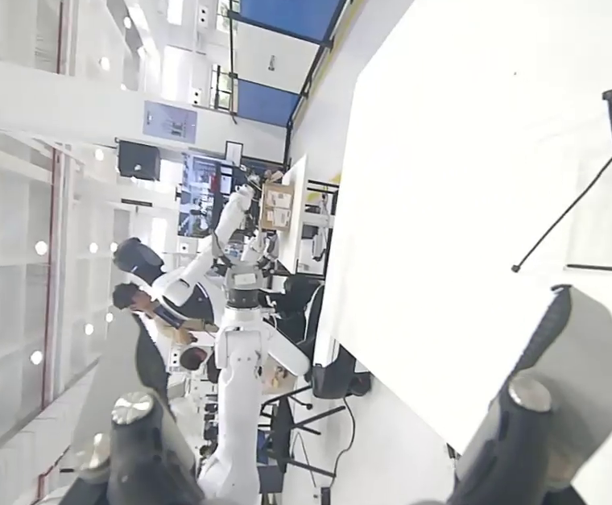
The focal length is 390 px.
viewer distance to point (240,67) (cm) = 439.2
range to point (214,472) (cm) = 72.0
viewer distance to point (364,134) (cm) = 74.2
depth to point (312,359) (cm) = 215.3
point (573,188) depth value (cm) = 25.5
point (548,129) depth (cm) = 28.8
